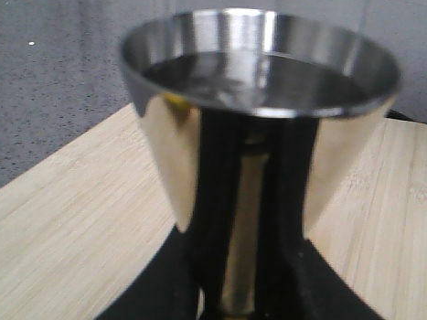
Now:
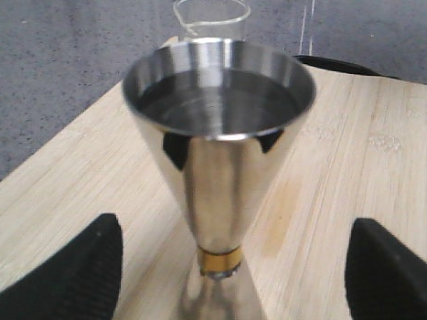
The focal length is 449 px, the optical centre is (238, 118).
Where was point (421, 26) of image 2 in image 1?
out of view
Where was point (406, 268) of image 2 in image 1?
on the gripper
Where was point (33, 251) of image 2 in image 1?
out of view
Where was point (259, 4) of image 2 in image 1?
hidden
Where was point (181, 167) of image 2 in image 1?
moved
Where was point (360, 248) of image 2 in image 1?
on the gripper
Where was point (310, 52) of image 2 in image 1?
hidden
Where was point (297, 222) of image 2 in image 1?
hidden
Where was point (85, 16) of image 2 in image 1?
[96, 43]
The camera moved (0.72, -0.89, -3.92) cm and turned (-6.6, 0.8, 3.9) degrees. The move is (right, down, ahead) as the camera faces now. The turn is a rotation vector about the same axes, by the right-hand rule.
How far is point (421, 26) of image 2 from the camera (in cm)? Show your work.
Same point in image 1: out of view, so can't triangulate
Estimated depth ≈ 48.0 cm
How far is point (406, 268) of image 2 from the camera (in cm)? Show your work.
Same point in image 1: it moves with the camera, so can't triangulate
Estimated depth ≈ 8.9 cm
